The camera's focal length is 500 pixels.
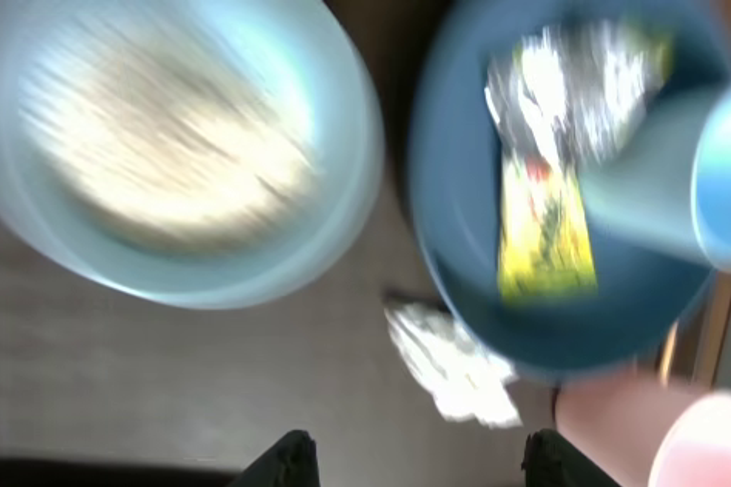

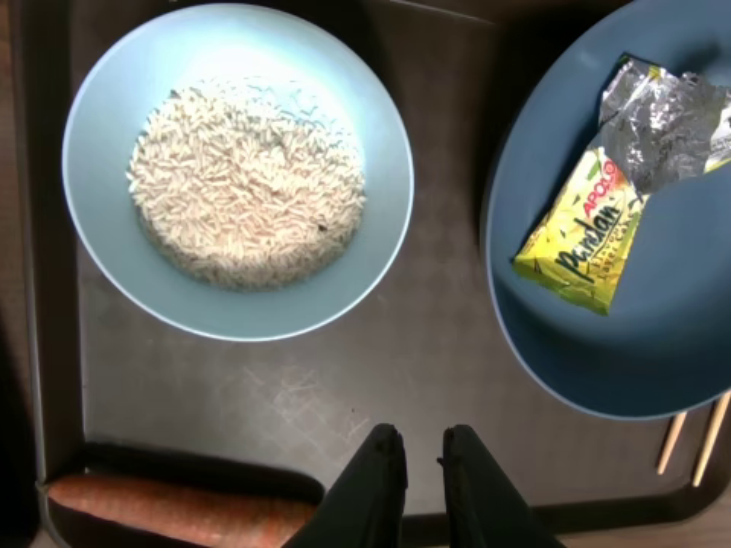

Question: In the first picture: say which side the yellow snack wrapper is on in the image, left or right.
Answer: Right.

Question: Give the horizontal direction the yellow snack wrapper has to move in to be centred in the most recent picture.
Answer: Left.

